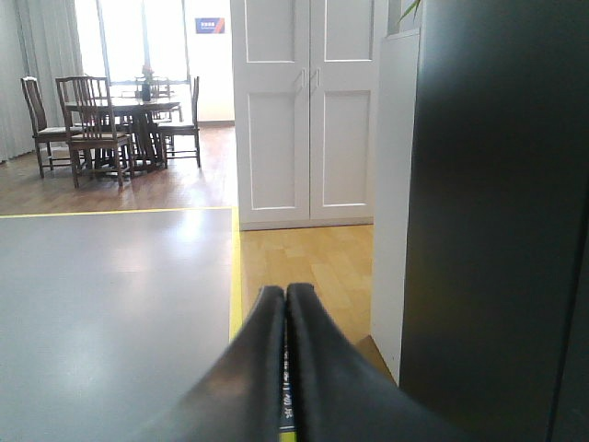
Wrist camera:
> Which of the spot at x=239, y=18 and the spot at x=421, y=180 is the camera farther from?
spot at x=239, y=18
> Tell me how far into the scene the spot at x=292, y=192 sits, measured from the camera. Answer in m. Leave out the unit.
2.66
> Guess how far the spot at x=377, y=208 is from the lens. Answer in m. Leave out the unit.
1.54
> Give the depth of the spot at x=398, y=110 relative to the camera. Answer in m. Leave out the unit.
1.31
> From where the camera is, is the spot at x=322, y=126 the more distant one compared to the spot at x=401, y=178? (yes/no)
yes
